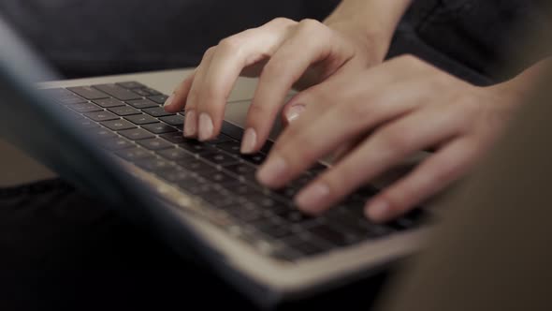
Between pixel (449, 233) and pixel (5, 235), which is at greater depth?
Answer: pixel (5, 235)
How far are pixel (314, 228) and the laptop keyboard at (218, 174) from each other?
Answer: about 3.4 inches
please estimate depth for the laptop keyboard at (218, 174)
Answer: about 22.2 inches
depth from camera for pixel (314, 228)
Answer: about 19.7 inches
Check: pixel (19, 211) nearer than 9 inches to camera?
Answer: nope
